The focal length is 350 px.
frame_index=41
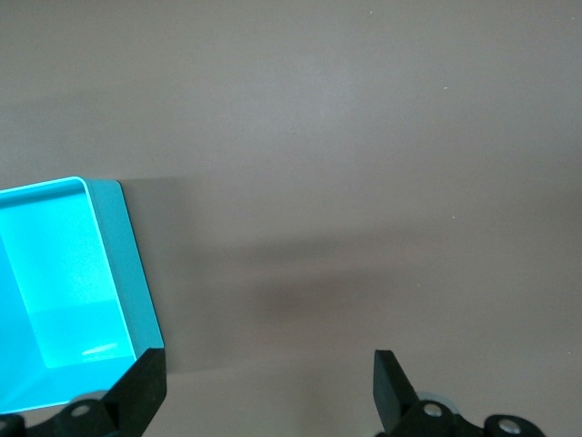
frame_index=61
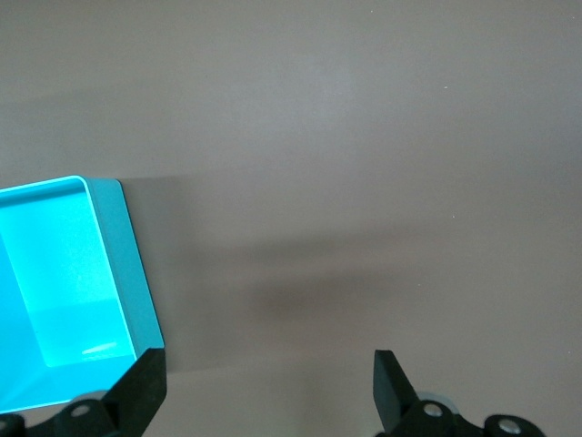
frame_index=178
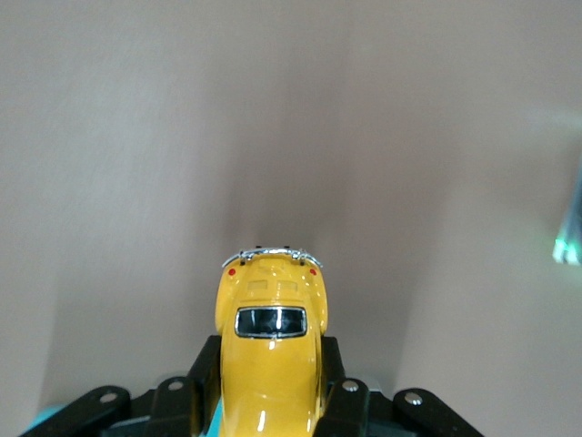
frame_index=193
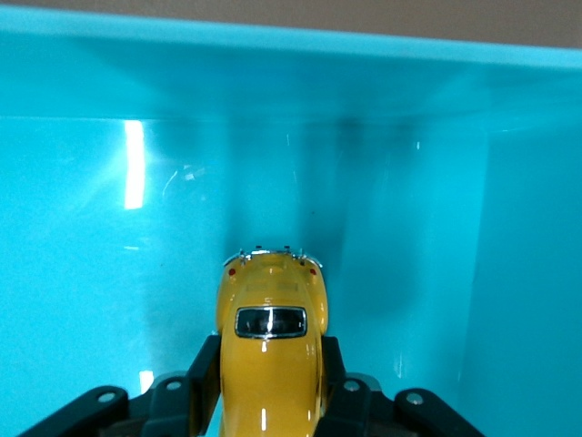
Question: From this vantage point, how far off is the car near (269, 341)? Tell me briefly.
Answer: About 13.3 cm from the camera.

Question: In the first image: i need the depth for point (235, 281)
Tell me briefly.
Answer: 53.2 cm, roughly.

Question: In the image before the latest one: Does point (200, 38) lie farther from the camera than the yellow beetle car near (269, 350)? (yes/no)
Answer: yes

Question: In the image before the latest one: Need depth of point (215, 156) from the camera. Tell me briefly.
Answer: It's roughly 23.9 cm from the lens.

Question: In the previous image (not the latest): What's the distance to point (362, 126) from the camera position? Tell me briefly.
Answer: 26.2 cm from the camera.

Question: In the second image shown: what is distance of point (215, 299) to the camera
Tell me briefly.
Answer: About 54.0 cm.

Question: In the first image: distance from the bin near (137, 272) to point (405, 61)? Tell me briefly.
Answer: approx 46.8 cm

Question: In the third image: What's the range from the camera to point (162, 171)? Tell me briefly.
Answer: Roughly 23.2 cm.

